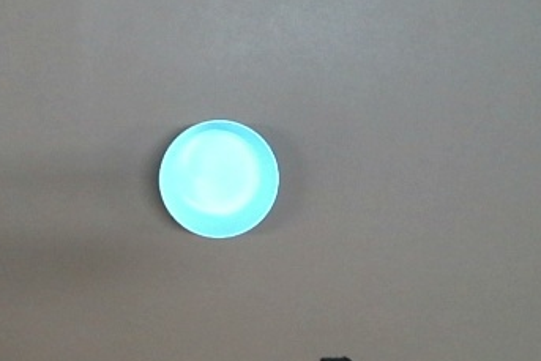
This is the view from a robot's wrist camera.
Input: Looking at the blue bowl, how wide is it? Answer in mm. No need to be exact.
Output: 122 mm
